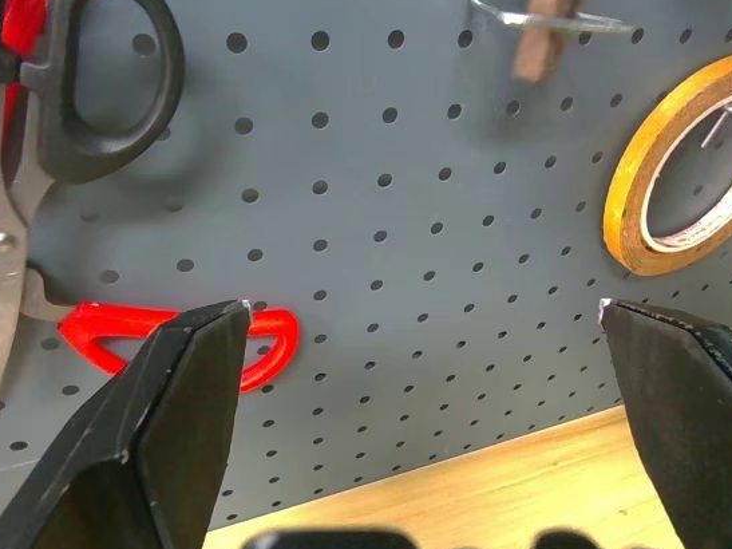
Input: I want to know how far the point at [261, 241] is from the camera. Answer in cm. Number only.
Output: 19.1
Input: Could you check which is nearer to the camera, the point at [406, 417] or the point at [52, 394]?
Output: point at [52, 394]
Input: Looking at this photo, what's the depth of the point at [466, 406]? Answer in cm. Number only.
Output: 29.9
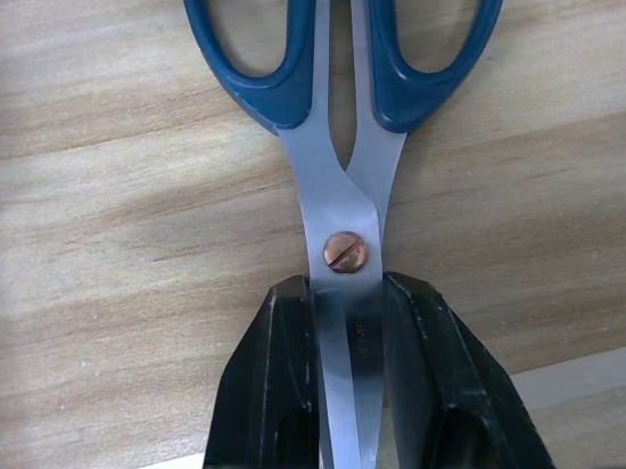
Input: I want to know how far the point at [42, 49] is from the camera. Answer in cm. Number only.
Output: 11.1
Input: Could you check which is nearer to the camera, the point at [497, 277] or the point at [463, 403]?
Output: point at [463, 403]
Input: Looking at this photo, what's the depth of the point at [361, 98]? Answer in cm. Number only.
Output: 10.4
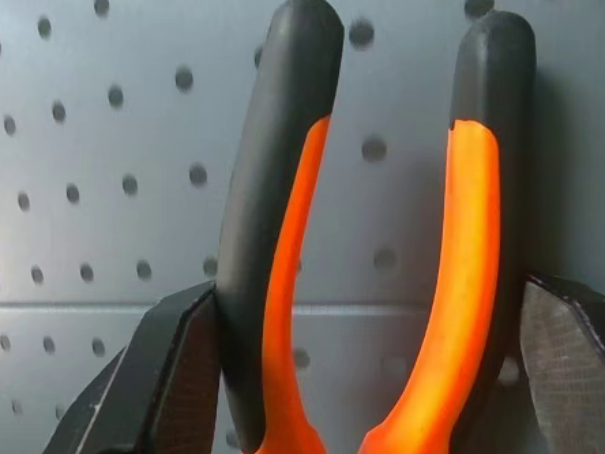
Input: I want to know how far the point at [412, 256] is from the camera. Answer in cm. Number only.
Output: 12.0
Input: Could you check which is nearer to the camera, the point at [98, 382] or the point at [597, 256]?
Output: point at [98, 382]
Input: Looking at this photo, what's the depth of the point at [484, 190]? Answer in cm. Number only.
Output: 8.7
